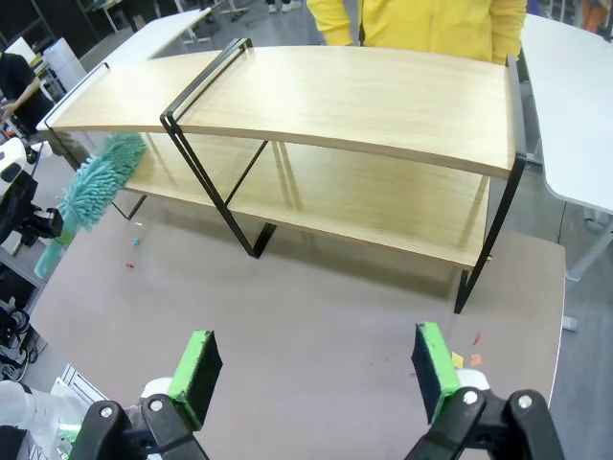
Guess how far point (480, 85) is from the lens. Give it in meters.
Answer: roughly 0.342 m
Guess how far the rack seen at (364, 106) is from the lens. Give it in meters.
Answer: roughly 0.354 m
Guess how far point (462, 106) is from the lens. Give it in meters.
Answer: roughly 0.327 m
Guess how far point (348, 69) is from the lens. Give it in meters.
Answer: roughly 0.403 m
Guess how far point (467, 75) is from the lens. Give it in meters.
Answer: roughly 0.357 m
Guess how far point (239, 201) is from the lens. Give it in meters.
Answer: roughly 0.564 m
